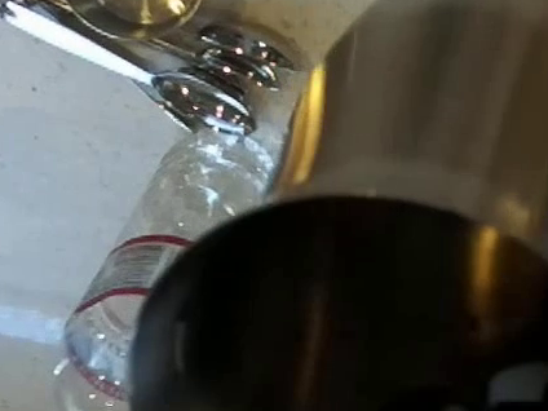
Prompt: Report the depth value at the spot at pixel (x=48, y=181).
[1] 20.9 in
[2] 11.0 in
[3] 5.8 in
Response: [1]

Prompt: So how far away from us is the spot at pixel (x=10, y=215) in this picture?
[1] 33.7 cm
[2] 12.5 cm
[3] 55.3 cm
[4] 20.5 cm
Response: [3]

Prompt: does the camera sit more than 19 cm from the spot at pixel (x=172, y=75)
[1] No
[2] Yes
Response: [2]

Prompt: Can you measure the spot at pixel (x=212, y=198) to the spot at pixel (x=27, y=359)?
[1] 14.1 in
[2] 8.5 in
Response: [2]

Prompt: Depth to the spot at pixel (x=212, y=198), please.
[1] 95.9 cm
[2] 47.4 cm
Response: [2]

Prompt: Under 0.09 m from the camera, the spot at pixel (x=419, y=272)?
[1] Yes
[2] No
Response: [2]

